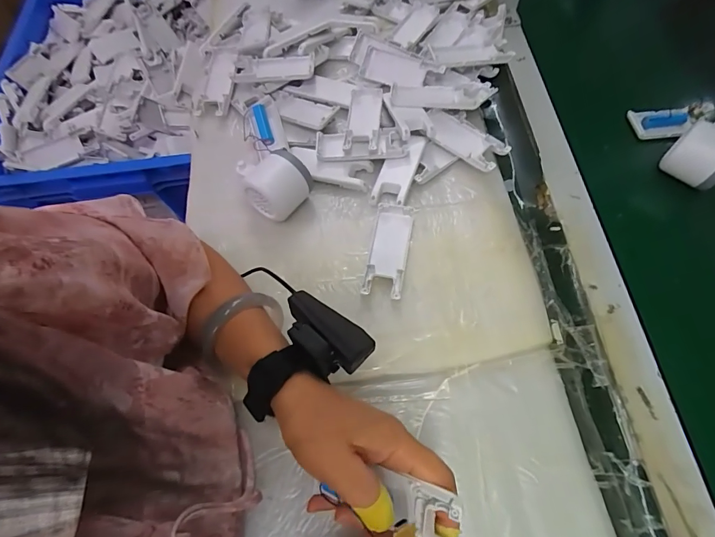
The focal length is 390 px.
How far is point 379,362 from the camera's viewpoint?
355mm

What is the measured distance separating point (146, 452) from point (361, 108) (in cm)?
41.9

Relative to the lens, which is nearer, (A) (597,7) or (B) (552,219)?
(B) (552,219)

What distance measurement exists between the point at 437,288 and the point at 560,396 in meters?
0.14

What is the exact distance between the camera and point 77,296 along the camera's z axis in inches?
7.67

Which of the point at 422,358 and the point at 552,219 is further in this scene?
the point at 552,219

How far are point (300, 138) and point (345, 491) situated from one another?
385 millimetres

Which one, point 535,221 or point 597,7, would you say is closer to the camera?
point 535,221

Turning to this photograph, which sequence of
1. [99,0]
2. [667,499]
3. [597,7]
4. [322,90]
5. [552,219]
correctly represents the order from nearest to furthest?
[667,499], [552,219], [322,90], [597,7], [99,0]

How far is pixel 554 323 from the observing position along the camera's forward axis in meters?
0.37

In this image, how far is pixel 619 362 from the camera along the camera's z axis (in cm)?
35.5

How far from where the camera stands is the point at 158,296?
0.30 metres

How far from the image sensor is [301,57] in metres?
0.50

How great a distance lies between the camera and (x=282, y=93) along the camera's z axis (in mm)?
496

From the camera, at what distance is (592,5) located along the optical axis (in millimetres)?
628

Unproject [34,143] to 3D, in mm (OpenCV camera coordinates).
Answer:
(-476, -184, 578)

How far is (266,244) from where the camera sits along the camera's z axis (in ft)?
1.35

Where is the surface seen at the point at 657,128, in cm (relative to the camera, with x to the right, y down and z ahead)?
(36.0, -16.8, 47.0)

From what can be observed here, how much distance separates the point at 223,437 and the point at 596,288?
0.37 metres

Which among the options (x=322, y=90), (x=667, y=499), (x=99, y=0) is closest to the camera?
(x=667, y=499)

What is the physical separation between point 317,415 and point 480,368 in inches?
6.81

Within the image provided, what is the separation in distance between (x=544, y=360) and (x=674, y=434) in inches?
4.55

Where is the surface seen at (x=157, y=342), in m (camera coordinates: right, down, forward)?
(-0.141, 0.052, 0.275)
